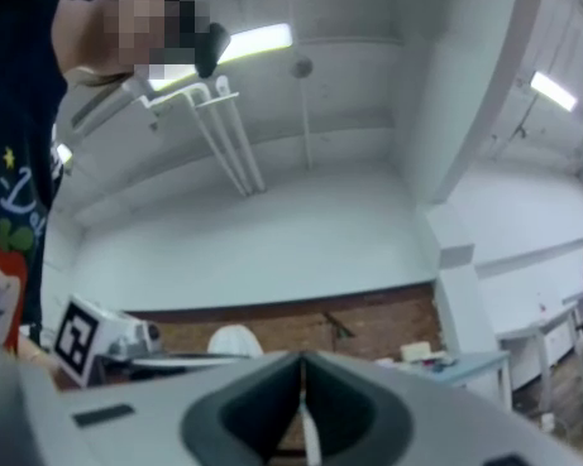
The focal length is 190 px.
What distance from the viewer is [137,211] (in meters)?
2.630

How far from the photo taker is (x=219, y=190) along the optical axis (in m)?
2.444

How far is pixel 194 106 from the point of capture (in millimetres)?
1308

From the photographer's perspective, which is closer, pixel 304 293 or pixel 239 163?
pixel 304 293

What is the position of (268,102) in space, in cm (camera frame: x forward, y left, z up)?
(186.9, 25.4, 140.0)

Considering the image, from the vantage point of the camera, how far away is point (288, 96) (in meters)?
1.826

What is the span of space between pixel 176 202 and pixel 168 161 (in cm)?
57.9

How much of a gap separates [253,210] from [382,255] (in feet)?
4.740

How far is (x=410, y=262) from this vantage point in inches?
60.67

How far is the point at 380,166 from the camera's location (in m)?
2.229

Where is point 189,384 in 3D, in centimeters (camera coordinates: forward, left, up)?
(5.9, 4.4, -6.1)

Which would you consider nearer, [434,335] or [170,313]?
[434,335]

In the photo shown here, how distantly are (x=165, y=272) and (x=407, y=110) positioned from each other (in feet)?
10.292

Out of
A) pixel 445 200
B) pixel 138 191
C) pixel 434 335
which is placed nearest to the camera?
pixel 434 335

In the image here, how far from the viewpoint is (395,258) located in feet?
5.202

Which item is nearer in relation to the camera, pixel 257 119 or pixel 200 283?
pixel 200 283

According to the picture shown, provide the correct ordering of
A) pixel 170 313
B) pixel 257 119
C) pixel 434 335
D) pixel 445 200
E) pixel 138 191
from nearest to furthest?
1. pixel 434 335
2. pixel 445 200
3. pixel 170 313
4. pixel 257 119
5. pixel 138 191

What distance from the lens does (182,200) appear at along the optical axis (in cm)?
249.6

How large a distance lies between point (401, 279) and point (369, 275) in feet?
0.952

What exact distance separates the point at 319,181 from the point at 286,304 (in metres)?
1.447

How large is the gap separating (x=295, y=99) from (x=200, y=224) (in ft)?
5.771

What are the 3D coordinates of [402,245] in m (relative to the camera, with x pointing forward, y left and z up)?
(1.637, -1.057, -0.102)

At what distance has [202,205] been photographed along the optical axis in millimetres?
2351
